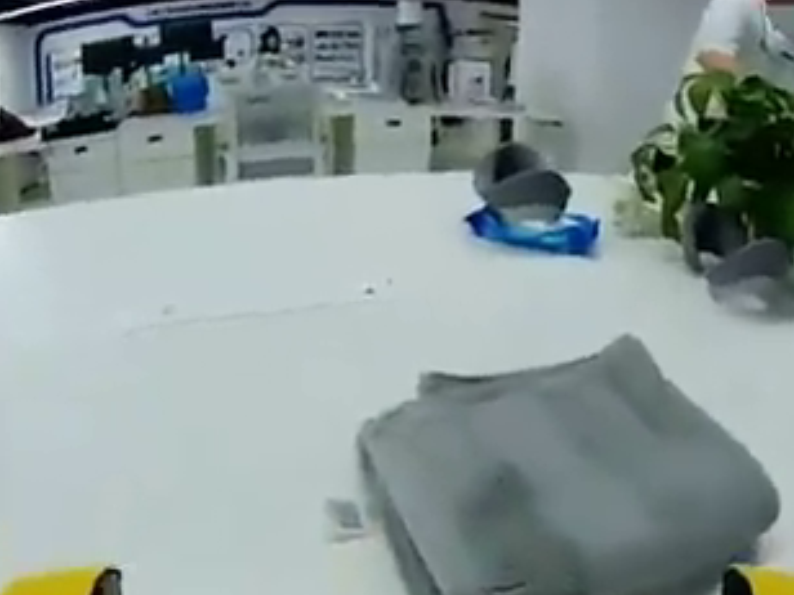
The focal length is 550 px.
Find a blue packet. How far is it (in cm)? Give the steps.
Location: (573, 235)
Edges: (469, 226), (598, 236)
Size in pixels = √((598 - 469)² + (236 - 226)²) = 129 px
Real size ≈ 17.0 cm
Depth = focal length × real size / size in pixels = 550 × 17.0 / 129 = 72.5 cm
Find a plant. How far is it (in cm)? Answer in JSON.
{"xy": [766, 153], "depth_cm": 56.6}
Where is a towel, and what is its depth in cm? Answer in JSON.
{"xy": [545, 493], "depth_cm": 24.5}
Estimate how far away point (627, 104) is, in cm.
292.3
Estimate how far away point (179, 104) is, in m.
2.926
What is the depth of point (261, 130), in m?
2.497
